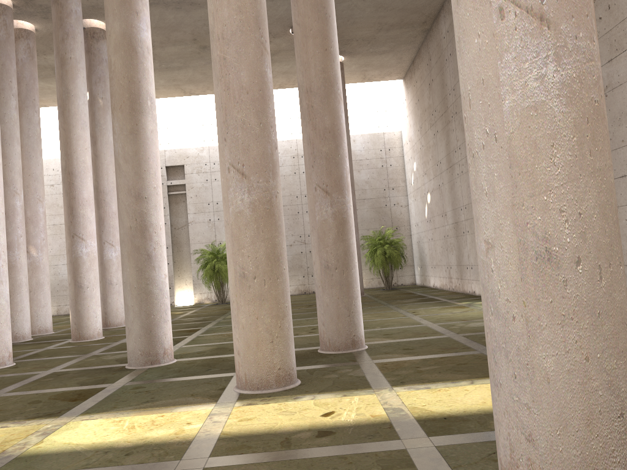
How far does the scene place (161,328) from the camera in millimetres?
9598

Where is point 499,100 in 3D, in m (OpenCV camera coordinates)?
(1.04, -0.75, 3.04)

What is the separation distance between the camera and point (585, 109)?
9.64 ft

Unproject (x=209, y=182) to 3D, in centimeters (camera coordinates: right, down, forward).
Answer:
(-551, -279, 2865)

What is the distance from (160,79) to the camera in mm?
24726

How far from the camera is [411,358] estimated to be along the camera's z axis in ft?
27.0

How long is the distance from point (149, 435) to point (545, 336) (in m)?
4.02

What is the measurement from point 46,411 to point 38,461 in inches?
83.4

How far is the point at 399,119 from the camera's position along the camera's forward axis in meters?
29.0

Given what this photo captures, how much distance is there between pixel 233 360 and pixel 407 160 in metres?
20.6

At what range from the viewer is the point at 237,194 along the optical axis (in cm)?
694

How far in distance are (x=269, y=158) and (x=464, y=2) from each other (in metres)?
4.13

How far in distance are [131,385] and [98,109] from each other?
13.2m

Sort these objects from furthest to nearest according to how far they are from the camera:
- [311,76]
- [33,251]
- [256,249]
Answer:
[33,251] > [311,76] > [256,249]

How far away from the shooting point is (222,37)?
7.07 m

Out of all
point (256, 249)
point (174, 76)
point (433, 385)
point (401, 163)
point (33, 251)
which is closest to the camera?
point (433, 385)

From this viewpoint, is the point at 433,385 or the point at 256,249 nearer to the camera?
the point at 433,385

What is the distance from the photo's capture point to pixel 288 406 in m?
6.00

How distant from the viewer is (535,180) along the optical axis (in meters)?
2.93

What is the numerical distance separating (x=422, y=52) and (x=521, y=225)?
21.9 m

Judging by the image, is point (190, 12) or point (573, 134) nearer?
point (573, 134)

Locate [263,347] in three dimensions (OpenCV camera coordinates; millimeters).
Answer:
(-626, 1409, 6808)

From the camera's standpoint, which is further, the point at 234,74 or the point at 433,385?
the point at 234,74
